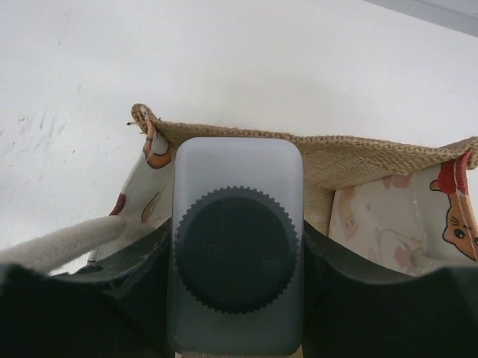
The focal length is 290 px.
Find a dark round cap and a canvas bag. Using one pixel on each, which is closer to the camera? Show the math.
Dark round cap: at (236, 255), depth: about 8.6 cm
Canvas bag: at (362, 180), depth: about 17.3 cm
Depths: 8.6 < 17.3
Answer: dark round cap
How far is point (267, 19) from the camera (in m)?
0.28
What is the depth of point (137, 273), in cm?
7.1
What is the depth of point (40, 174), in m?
0.26
